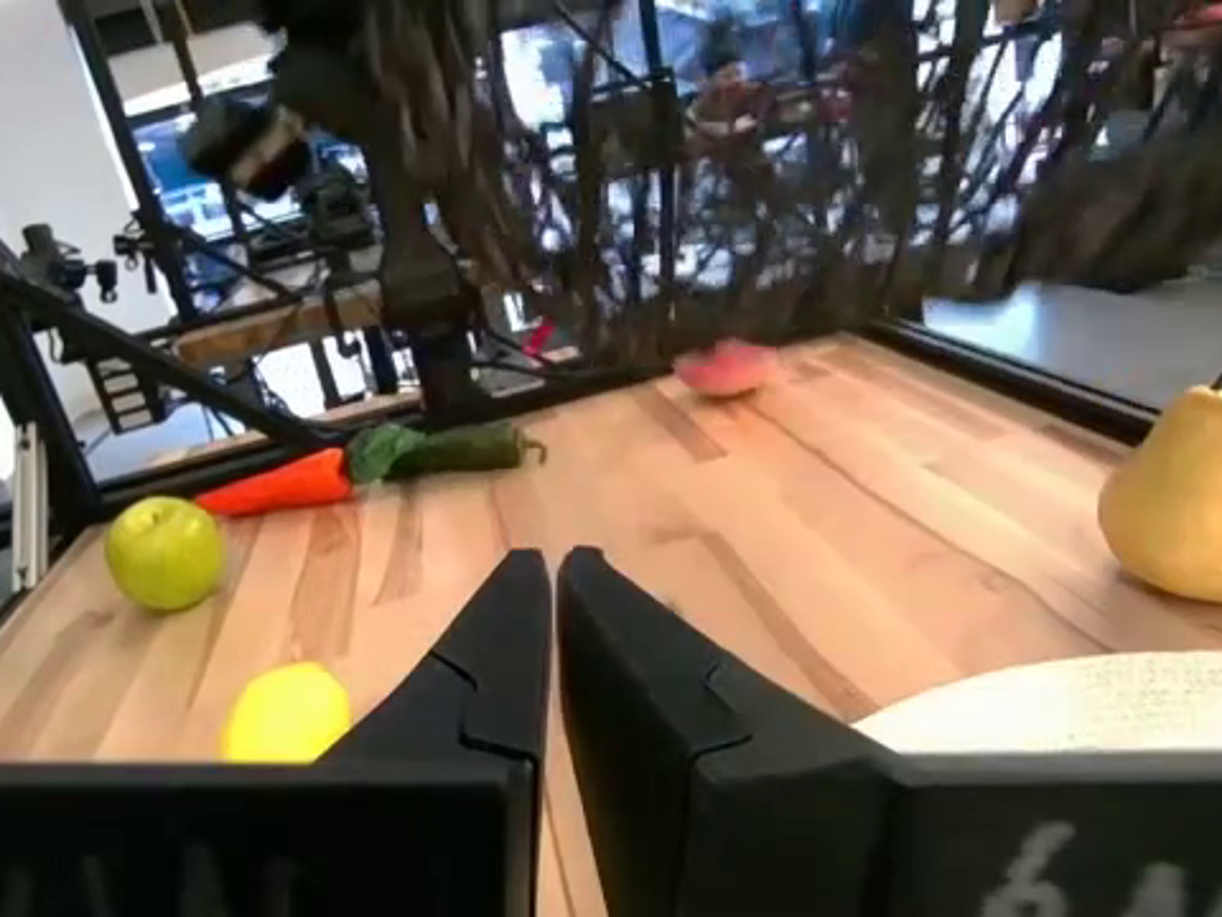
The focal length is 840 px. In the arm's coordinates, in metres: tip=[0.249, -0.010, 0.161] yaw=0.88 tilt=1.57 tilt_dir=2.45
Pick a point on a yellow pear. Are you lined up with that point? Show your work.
Yellow pear: at (1200, 505)
Going straight down, the gripper lands: below the image
Offset right in the image ≈ 0.246 m
Offset up in the image ≈ 0.203 m
Image right, in the arm's axes = (cos(yaw), sin(yaw)) = (cos(0.88), sin(0.88)) = (0.637, 0.771)
Image up, in the arm's axes = (-sin(yaw), cos(yaw)) = (-0.771, 0.637)
Move = offset right × image right + offset up × image up = 0.246 × (0.637, 0.771) + 0.203 × (-0.771, 0.637) = (0.000, 0.319) m
Goal = tip + move = (0.249, -0.010) + (0.000, 0.319) = (0.249, 0.309) m
Length of the move = √(0.000² + 0.319²) = 0.319 m
Lined up (within 0.02 m)? 0.319 ≥ 0.02, so no
